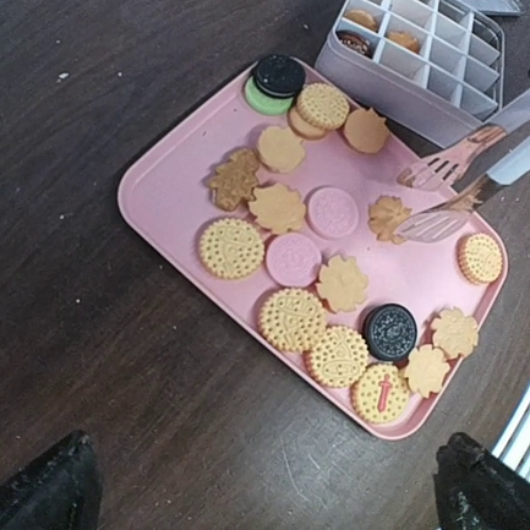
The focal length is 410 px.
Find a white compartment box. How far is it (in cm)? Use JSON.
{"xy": [442, 88], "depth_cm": 35.8}
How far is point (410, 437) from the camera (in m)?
0.301
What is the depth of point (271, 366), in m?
0.298
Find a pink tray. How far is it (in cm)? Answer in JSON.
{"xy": [164, 202], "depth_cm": 31.3}
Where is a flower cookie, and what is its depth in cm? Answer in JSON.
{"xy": [342, 285], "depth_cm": 30.8}
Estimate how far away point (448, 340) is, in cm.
31.1
